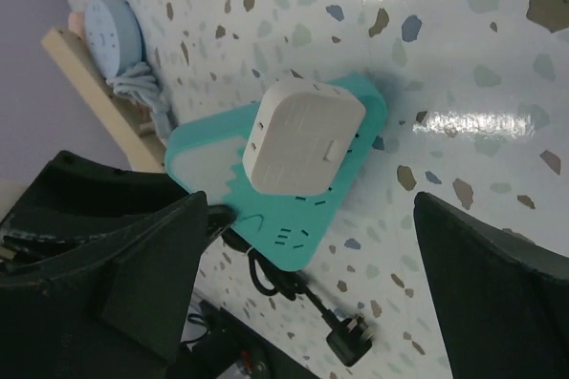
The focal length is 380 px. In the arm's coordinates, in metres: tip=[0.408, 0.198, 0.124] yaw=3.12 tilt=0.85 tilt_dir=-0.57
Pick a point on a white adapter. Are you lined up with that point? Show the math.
White adapter: pixel (309, 120)
Where the gripper would land if lowered vertically: (446, 122)
Gap right in the picture ≈ -0.035 m
Gap up in the picture ≈ 0.013 m
Picture right, in the arm's axes = (cos(yaw), sin(yaw)) = (cos(3.12), sin(3.12)) = (-1.000, 0.022)
Picture up, in the arm's axes = (-sin(yaw), cos(yaw)) = (-0.022, -1.000)
Move = gap right × picture right + gap up × picture up = -0.035 × (-1.000, 0.022) + 0.013 × (-0.022, -1.000) = (0.035, -0.014) m
New position = tip + move = (0.408, 0.198) + (0.035, -0.014) = (0.443, 0.184) m
Distance to move = √(0.035² + (-0.014)²) = 0.038 m
Lined up (within 0.02 m)? 0.038 ≥ 0.02, so no
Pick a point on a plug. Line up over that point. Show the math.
Plug: pixel (349, 340)
Where the gripper would land if lowered vertically: (446, 122)
Gap right in the picture ≈ -0.047 m
Gap up in the picture ≈ -0.223 m
Picture right, in the arm's axes = (cos(yaw), sin(yaw)) = (cos(3.12), sin(3.12)) = (-1.000, 0.022)
Picture up, in the arm's axes = (-sin(yaw), cos(yaw)) = (-0.022, -1.000)
Move = gap right × picture right + gap up × picture up = -0.047 × (-1.000, 0.022) + (-0.223) × (-0.022, -1.000) = (0.052, 0.222) m
New position = tip + move = (0.408, 0.198) + (0.052, 0.222) = (0.460, 0.420) m
Distance to move = √(0.052² + 0.222²) = 0.228 m
Lined up before moving (within 0.02 m)? 0.228 ≥ 0.02, so no
